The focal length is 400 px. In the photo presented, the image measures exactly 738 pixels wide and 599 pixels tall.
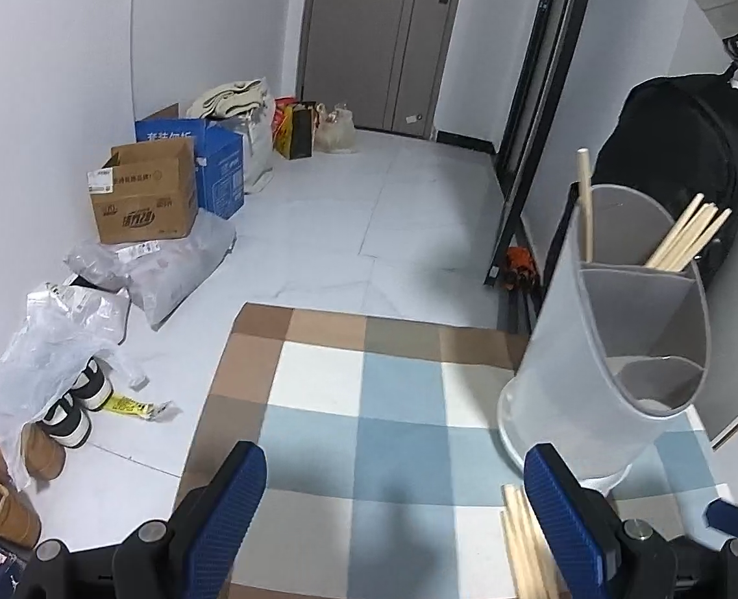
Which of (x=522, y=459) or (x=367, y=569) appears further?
(x=522, y=459)

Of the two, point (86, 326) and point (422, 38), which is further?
point (422, 38)

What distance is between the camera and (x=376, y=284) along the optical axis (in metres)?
1.096

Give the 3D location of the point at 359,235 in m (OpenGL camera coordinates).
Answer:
(-0.030, 0.208, -1.290)

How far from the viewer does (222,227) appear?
1103 millimetres

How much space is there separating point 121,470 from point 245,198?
108.4cm

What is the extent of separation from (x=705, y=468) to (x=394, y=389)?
0.298 m

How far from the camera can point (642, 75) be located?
2.026 ft

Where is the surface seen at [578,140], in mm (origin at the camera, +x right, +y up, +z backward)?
(583, 472, -967)

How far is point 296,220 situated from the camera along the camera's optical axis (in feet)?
4.361

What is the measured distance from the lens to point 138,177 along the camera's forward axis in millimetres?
823

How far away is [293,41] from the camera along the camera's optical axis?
1996 mm

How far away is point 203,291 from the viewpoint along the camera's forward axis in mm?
994

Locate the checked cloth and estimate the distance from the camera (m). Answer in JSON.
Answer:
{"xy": [394, 412], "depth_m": 0.272}

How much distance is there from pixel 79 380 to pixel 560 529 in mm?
819

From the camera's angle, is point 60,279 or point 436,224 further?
point 436,224

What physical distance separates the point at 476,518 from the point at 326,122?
1.923 m

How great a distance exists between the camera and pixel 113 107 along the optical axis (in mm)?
863
